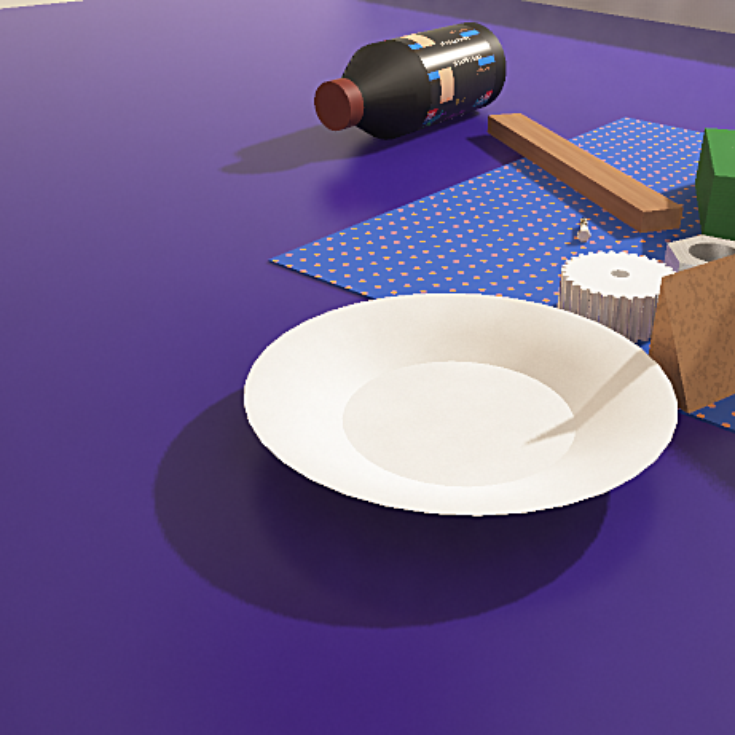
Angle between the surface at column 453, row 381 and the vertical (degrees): 90°
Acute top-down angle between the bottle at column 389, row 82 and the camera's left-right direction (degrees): 52°
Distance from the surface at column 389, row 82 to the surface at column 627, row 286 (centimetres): 28.4 centimeters
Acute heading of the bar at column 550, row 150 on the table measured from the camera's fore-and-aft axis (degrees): 17°
